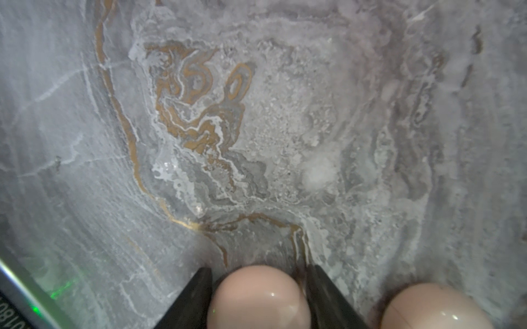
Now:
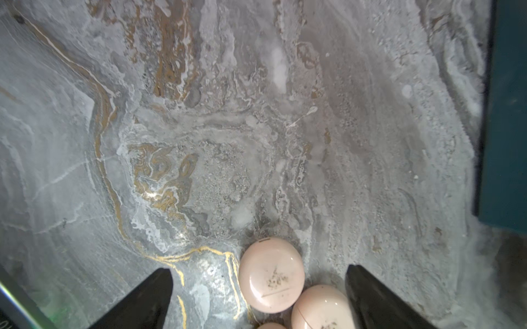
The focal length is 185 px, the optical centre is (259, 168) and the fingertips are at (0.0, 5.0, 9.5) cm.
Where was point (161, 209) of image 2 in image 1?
[196, 151]
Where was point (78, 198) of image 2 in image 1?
[75, 126]
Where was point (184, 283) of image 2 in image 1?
[228, 263]
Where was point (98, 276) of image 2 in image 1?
[109, 243]
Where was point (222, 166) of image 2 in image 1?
[293, 86]
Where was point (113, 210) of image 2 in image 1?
[126, 149]
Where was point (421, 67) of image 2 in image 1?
out of view
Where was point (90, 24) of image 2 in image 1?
out of view
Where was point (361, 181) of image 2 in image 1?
[523, 126]
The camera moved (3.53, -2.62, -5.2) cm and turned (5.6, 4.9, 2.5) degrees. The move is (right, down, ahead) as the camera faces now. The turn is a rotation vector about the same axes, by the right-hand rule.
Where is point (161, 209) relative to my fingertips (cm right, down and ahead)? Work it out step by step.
Same point in image 1: (196, 151)
Lens distortion: small, but non-square pixels can throw off triangulation
Depth by eye ~ 13.8 cm
Right of the camera ~ -7.3 cm
Down from the camera ~ 2.9 cm
From the fingertips = (right, down, depth) - fingertips = (-7.3, 2.9, 13.8) - (0.0, 5.0, 9.5) = (-7.3, -2.1, 4.3) cm
Would the fingertips close on that exact spot? no
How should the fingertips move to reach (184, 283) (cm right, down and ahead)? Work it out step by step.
Same point in image 1: (228, 263)
Lens distortion: small
With the camera's turn undone = (228, 263) rotated by (-5.6, -4.9, -2.5) degrees = (214, 291)
Disparity in x = 214 - 184 = 30 px
Pixels from centre = 214 - 259 = -45 px
Depth = (focal length * move right - pixels from centre * move ahead) / disparity = (185 * 3.53 - (-45) * (-5.2)) / 30 = (653.05 - 234) / 30 = 419.05 / 30 = 14.0 cm
Right of the camera ~ -5.7 cm
Down from the camera ~ 8.2 cm
From the fingertips = (right, down, depth) - fingertips = (-5.7, 8.2, 14.0) - (0.0, 5.0, 9.5) = (-5.7, 3.2, 4.5) cm
Would the fingertips close on that exact spot? no
